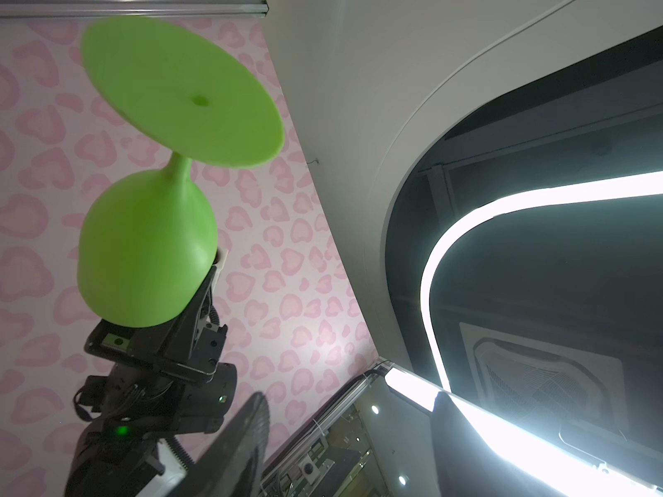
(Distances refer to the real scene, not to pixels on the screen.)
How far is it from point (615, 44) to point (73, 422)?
1894 mm

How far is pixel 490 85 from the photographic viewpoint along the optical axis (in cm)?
131.3

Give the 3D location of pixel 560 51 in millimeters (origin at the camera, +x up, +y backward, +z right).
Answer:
(747, -1072, 932)

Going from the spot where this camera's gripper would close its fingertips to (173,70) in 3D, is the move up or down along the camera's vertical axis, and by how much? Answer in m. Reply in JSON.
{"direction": "up", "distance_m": 0.119}

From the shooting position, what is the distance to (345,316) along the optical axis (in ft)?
2.92

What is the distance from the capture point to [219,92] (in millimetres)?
128

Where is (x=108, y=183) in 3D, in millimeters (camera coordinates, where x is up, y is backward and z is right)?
(120, -576, -437)

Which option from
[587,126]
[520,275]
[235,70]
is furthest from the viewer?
[520,275]

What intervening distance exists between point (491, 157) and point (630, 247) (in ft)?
2.95

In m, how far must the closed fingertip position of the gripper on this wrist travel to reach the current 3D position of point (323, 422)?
0.82

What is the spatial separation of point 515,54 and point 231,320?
4.999ft

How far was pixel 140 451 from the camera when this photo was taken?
0.29m

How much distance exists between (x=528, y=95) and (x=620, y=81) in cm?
39.4

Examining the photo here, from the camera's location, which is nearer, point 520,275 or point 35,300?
point 35,300

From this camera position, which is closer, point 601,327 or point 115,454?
point 115,454

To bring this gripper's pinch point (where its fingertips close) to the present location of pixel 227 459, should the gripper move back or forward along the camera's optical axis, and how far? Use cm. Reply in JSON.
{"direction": "back", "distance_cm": 2.7}

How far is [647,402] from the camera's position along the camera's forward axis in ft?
4.58

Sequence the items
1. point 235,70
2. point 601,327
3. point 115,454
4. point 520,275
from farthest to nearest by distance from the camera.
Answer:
point 520,275 > point 601,327 > point 115,454 > point 235,70

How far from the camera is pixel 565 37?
104.7 centimetres

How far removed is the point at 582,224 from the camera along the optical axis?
1505 mm

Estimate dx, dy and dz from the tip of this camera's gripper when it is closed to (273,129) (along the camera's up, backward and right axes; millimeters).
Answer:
(105, -42, -32)

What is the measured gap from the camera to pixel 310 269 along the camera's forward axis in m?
0.83

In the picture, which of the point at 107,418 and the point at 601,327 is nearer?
the point at 107,418

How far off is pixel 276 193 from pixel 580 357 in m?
1.97

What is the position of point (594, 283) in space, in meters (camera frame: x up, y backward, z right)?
(-0.194, -1.556, 1.562)

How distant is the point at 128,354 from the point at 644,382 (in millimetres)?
2227

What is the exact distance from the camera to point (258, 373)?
0.74 metres
